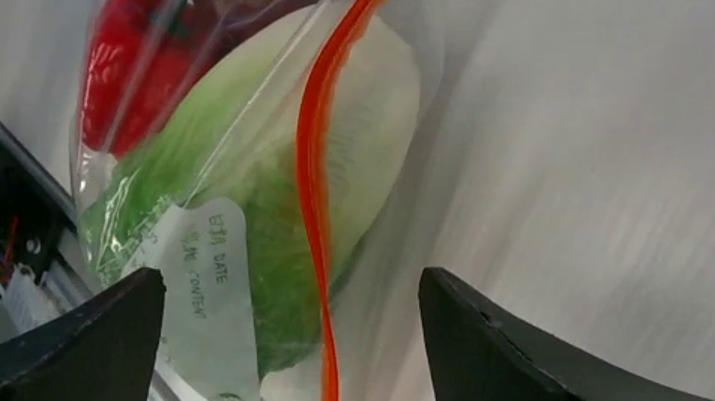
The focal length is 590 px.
Trimming one side off the image so that the red pepper at (132,95) stays in, which side goes, the left or right?
Right

Splitting the image down the middle and listing items per half, on which half's list, left or right, does the red pepper at (132,95) appear?
Left

